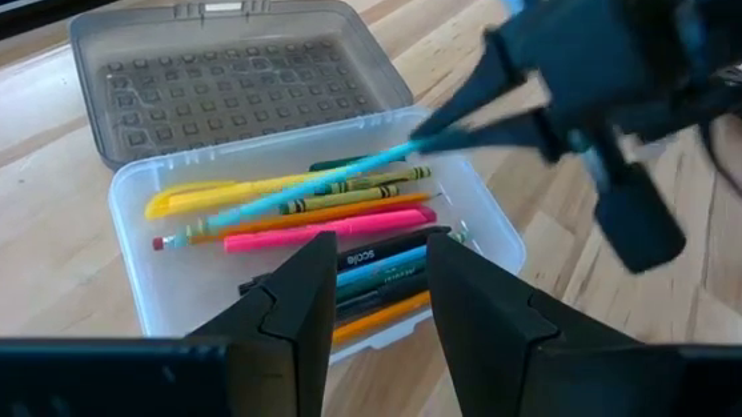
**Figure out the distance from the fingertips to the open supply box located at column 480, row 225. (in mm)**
The Euclidean distance from the gripper fingertips to the open supply box located at column 480, row 225 is 204 mm.

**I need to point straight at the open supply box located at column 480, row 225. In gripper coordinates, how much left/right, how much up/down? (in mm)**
To center the open supply box located at column 480, row 225 on the tool axis, the gripper moves 79 mm to the right and 75 mm down.

